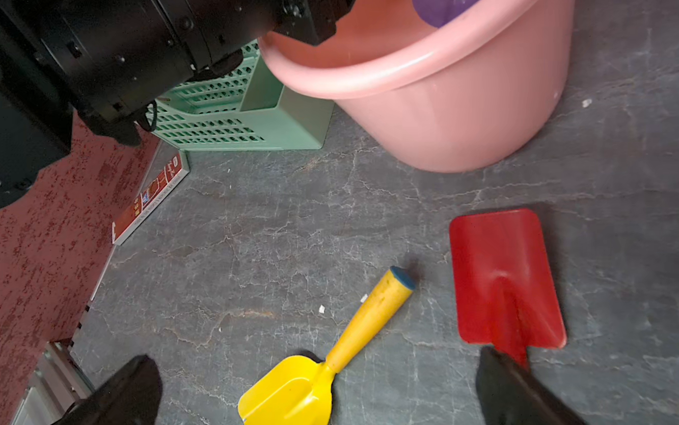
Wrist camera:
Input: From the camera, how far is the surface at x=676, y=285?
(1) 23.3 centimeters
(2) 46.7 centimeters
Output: 1
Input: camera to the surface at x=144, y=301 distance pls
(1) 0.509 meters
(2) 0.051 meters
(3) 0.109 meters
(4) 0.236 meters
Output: 1
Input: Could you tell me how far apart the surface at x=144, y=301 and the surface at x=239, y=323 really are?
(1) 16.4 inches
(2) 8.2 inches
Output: 2
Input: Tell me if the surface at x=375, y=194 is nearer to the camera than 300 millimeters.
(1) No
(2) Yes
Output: 1
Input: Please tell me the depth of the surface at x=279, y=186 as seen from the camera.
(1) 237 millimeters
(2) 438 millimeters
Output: 2
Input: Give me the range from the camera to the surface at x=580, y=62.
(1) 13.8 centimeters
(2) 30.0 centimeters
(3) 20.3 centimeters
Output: 2
